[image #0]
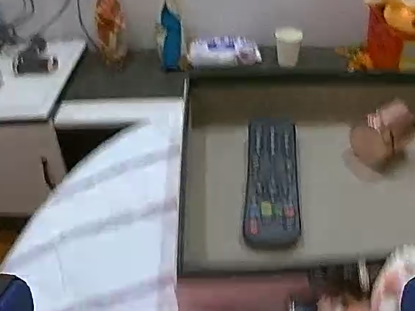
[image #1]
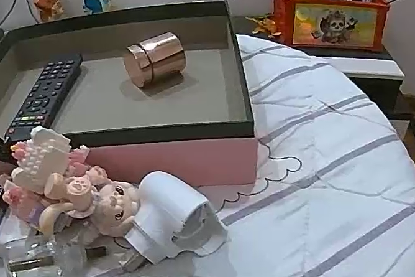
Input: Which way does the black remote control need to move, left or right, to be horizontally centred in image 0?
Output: Left
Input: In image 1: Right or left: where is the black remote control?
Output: Left
